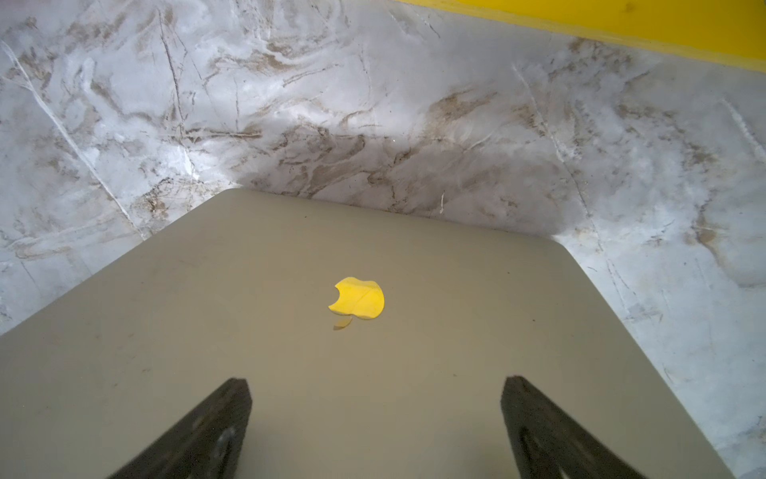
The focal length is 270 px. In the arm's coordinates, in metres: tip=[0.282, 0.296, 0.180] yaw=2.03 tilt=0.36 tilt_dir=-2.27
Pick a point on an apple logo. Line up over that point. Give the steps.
Apple logo: pixel (358, 298)
Going straight down, the gripper lands at: (387, 352)
Gap right in the picture ≈ -0.019 m
Gap up in the picture ≈ 0.013 m
Picture right, in the arm's axes = (cos(yaw), sin(yaw)) = (cos(2.03), sin(2.03)) = (-0.443, 0.896)
Picture up, in the arm's axes = (-sin(yaw), cos(yaw)) = (-0.896, -0.443)
Move = gap right × picture right + gap up × picture up = -0.019 × (-0.443, 0.896) + 0.013 × (-0.896, -0.443) = (-0.003, -0.023) m
New position = tip + move = (0.282, 0.296) + (-0.003, -0.023) = (0.279, 0.273) m
Distance to move = √((-0.003)² + (-0.023)²) = 0.023 m
Already lined up (within 0.02 m)? 0.023 ≥ 0.02, so no
